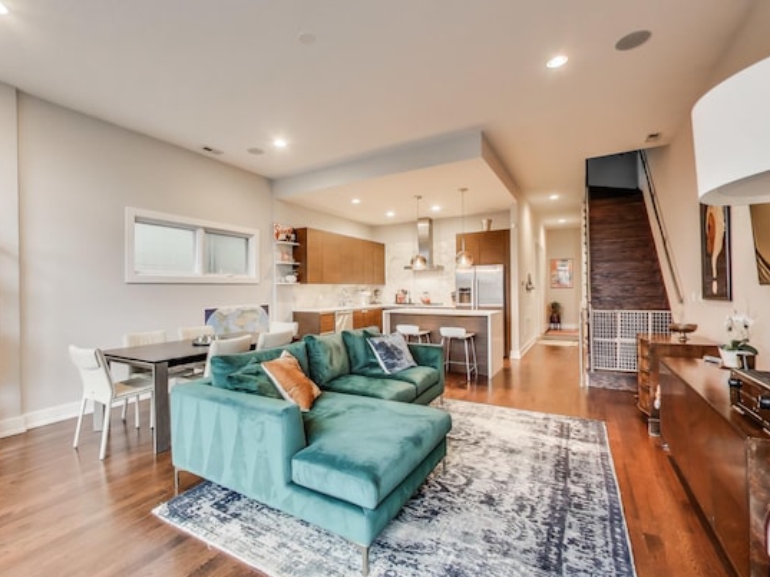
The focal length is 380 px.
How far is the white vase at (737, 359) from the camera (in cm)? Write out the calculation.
Endpoints: (720, 356), (755, 360)
Physical size ≈ 22.7 cm
Size in the image = √((755 - 720)² + (360 - 356)²) = 35 px
Depth = focal length · physical size / size in the image = 380 · 22.7 / 35 = 246.5 cm
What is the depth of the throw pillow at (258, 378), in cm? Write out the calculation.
Endpoints: (227, 385), (282, 396)
Physical size ≈ 35.2 cm
Size in the image = √((282 - 227)² + (396 - 385)²) = 56 px
Depth = focal length · physical size / size in the image = 380 · 35.2 / 56 = 238.9 cm
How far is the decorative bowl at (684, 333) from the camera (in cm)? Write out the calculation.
Endpoints: (668, 327), (697, 327)
Physical size ≈ 26.1 cm
Size in the image = 697 - 668 = 29 px
Depth = focal length · physical size / size in the image = 380 · 26.1 / 29 = 342.0 cm
